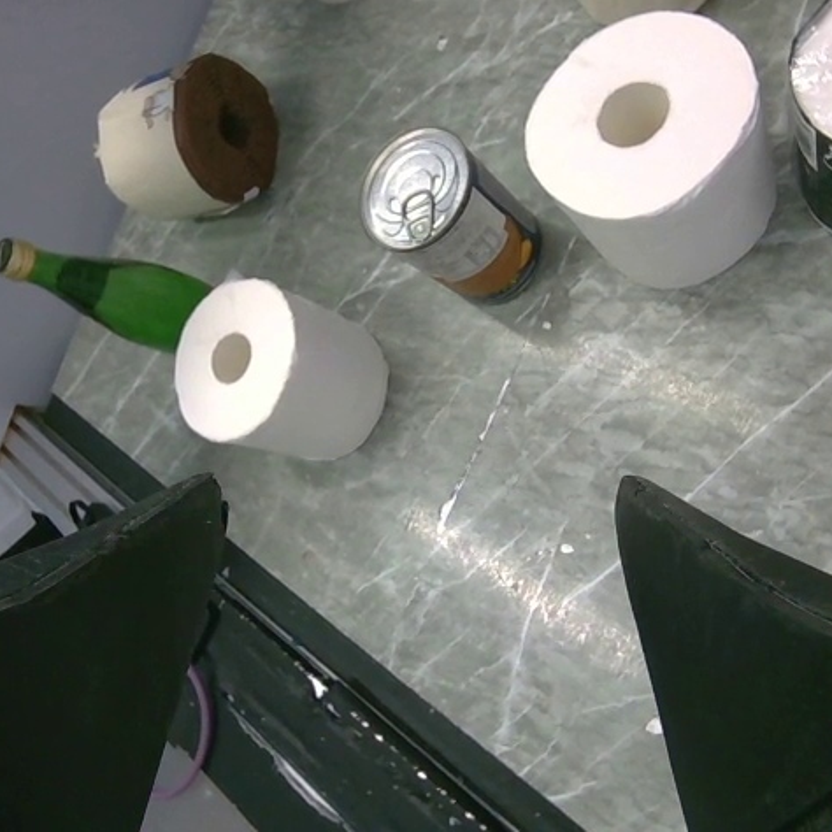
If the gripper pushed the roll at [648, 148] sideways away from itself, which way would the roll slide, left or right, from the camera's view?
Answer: right
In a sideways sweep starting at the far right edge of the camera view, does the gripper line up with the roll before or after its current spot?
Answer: before
